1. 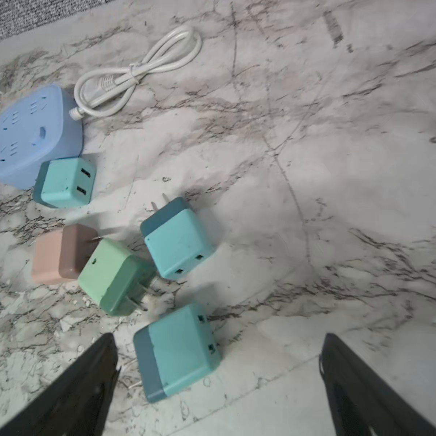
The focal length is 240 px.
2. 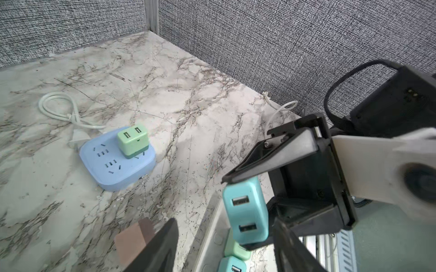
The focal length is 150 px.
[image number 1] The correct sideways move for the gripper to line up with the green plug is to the left.
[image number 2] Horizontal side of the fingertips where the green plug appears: left
